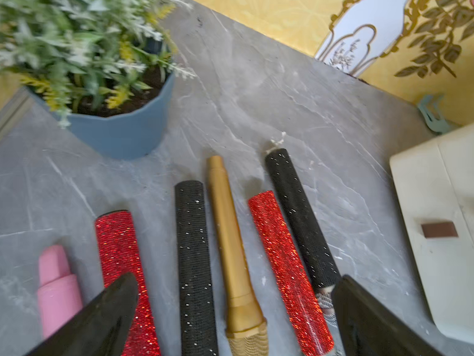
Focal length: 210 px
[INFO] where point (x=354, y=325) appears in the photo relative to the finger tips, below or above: below
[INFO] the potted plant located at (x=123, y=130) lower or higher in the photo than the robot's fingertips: higher
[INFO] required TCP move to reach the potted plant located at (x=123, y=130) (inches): 4.3 left, 1.1 up and 5.4 forward
